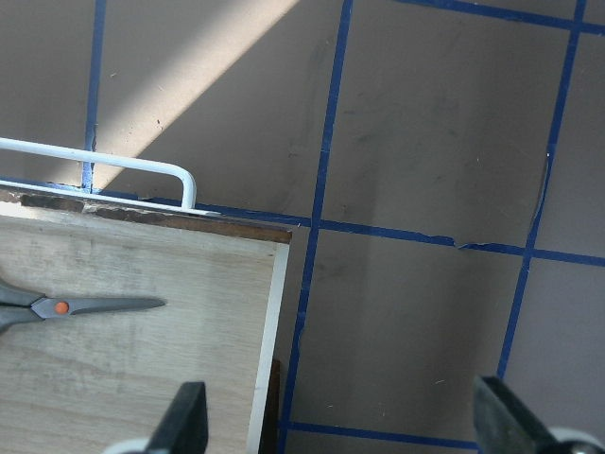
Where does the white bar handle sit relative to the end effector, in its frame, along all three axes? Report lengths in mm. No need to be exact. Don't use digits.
left: two hundred twenty-seven millimetres; up: one hundred two millimetres; forward: one hundred sixty-two millimetres
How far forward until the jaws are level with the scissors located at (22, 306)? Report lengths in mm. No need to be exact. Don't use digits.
one hundred eighty-two millimetres
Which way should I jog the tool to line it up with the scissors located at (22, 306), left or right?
left
